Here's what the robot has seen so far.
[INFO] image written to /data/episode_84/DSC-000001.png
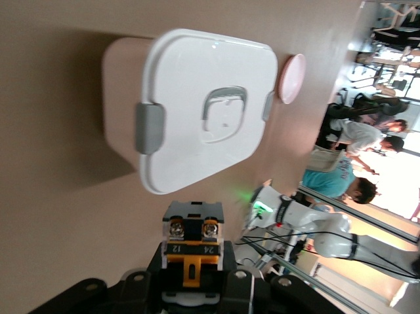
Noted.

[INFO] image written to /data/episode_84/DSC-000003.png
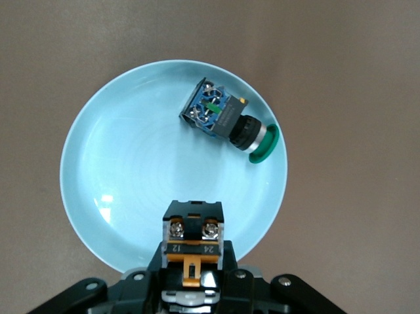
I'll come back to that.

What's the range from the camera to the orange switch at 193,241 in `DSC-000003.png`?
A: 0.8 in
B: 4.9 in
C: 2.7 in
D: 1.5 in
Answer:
B
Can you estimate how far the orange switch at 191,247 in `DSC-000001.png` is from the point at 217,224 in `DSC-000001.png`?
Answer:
0.6 in.
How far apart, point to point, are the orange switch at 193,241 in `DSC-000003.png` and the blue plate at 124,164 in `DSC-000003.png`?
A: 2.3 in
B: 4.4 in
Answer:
B
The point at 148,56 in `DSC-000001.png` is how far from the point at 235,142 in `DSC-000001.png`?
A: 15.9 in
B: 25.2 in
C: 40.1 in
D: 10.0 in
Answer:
D
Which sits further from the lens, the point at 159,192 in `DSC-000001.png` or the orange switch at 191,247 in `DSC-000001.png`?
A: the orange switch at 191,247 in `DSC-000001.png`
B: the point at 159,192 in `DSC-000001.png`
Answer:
B
